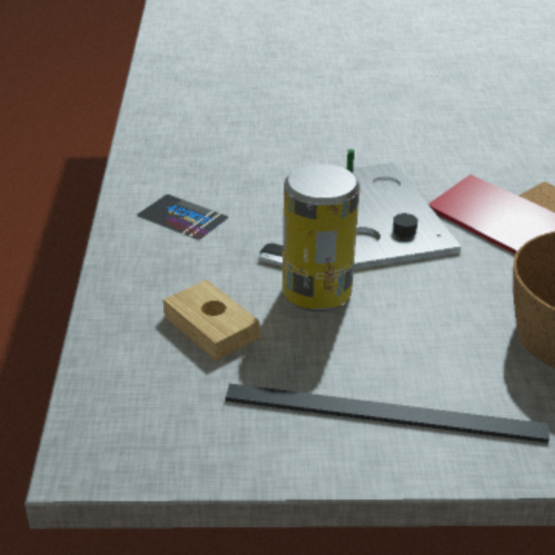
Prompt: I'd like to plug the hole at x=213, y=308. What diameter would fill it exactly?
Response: 23 millimeters

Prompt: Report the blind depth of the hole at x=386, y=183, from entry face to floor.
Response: 3 millimeters

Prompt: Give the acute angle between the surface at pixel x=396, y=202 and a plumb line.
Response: 90°

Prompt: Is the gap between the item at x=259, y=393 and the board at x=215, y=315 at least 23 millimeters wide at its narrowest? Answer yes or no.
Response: yes

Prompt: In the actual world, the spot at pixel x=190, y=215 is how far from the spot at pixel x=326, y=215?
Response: 239 millimeters

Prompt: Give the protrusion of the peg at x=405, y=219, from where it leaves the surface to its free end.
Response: 14 millimeters

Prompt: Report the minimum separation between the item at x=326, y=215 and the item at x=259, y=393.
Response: 110 millimeters

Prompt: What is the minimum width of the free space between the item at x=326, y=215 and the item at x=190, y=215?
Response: 114 millimeters

